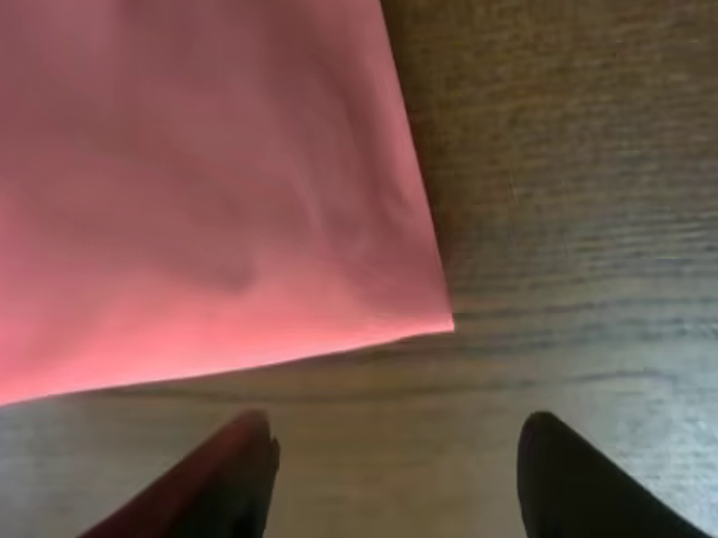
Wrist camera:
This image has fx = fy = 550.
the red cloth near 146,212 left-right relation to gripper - left
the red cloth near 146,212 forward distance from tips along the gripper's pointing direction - 5 cm
